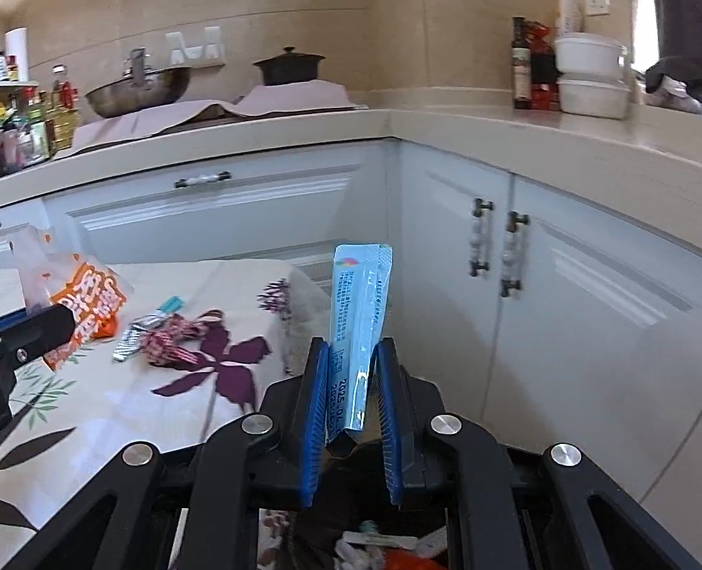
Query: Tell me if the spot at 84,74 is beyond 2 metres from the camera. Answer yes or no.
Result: No.
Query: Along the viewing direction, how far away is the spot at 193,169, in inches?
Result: 28.1 inches, roughly.
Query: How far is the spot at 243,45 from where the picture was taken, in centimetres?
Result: Roughly 107.4 centimetres.
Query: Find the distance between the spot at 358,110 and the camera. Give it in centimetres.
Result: It's about 79.9 centimetres away.
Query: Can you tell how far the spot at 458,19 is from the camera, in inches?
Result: That's 29.8 inches.
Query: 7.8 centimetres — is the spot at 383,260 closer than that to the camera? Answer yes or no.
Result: No.
